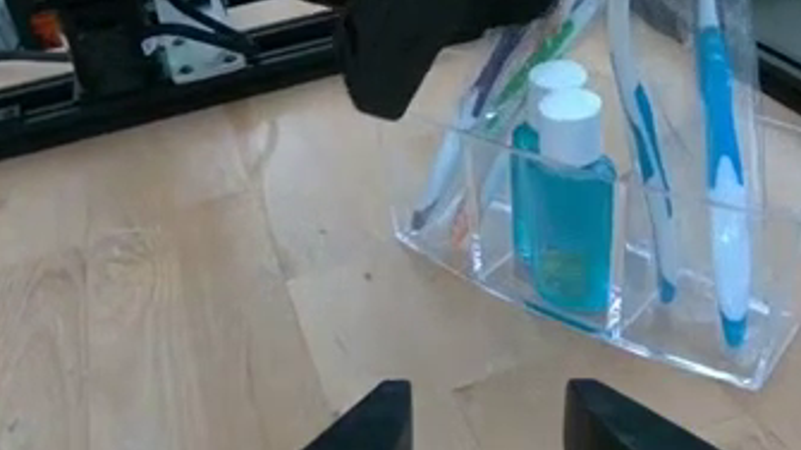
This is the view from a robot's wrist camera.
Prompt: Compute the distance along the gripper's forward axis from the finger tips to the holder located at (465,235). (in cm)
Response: 25 centimetres

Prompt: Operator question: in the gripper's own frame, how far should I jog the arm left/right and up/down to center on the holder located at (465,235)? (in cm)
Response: right: 1 centimetre and down: 5 centimetres

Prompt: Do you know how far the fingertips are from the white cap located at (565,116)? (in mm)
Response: 183 millimetres

